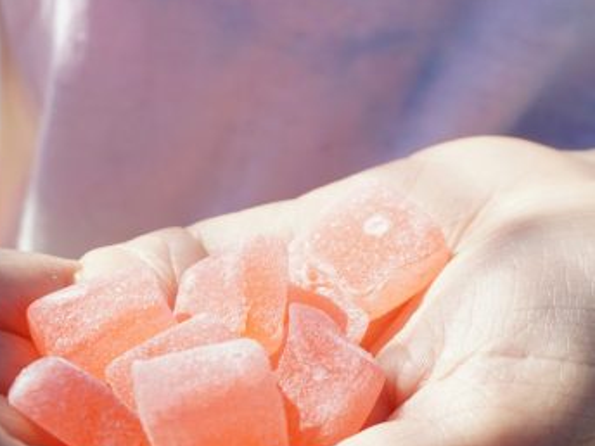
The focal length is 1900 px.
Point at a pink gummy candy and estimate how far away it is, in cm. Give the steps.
Position in the image: (210, 408)
Edge pixels: (139, 412), (282, 407)
Size in pixels = √((282 − 139)² + (412 − 407)²) = 143 px
Actual size ≈ 2.0 cm
Distance from the camera = focal length × actual size / size in pixels = 1900 × 2.0 / 143 = 26.6 cm
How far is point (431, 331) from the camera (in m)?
0.277
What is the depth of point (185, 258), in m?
0.311
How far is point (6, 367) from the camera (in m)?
0.278
